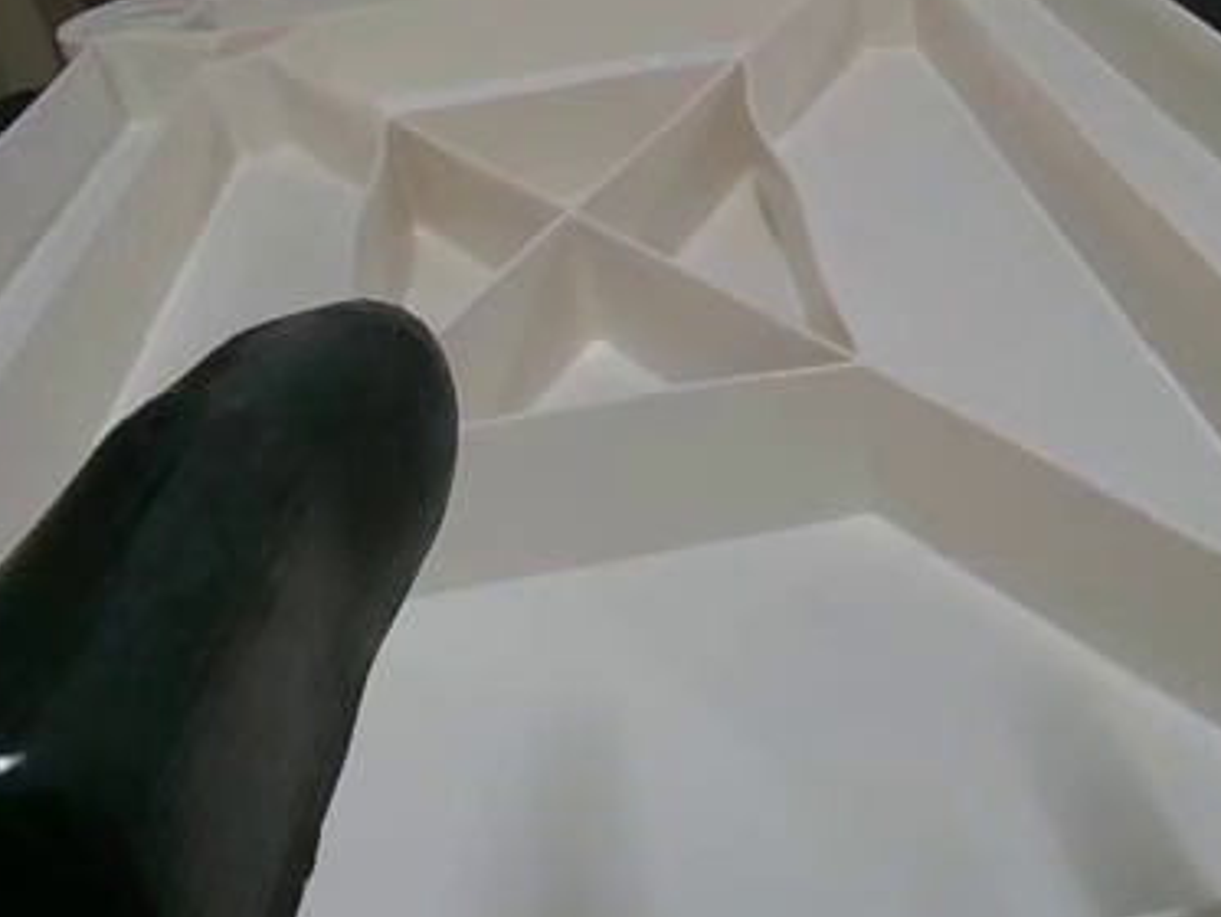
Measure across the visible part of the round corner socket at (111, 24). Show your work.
Real span: about 5.0 cm
Opposite edges: (56, 34), (214, 7)
Span in the image = sqrt((214 - 56)^2 + (34 - 7)^2) = 160 px
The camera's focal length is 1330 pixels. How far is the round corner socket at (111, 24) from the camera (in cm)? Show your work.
Distance = focal length * real span / span in the image = 1330 * 5.0 / 160 = 41.6 cm
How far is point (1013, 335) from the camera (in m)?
0.263
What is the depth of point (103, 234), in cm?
30.7
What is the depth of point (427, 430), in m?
0.096
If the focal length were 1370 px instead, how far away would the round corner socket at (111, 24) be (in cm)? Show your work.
Distance = focal length * real span / span in the image = 1370 * 5.0 / 160 = 42.8 cm
